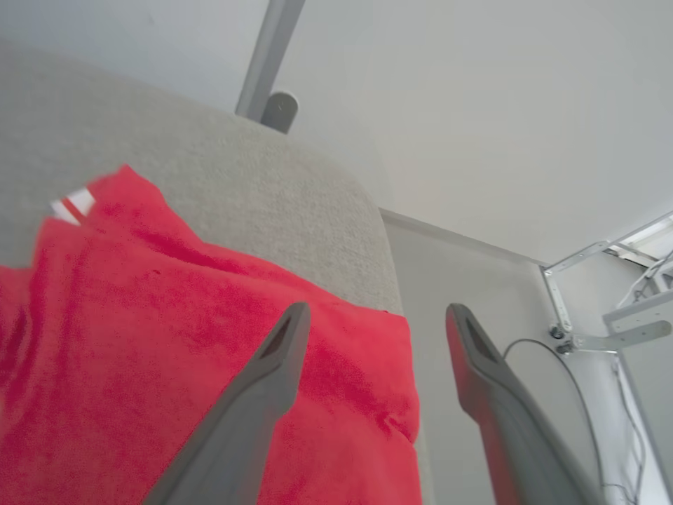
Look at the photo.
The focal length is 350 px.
pixel (x=162, y=358) depth:
17.5 cm.
Distance (the garment seen at (x=170, y=315), pixel (x=162, y=358)):
2.3 cm.
the garment seen at (x=170, y=315) depth estimate:
18.8 cm.
pixel (x=39, y=274) observed depth:
16.8 cm.
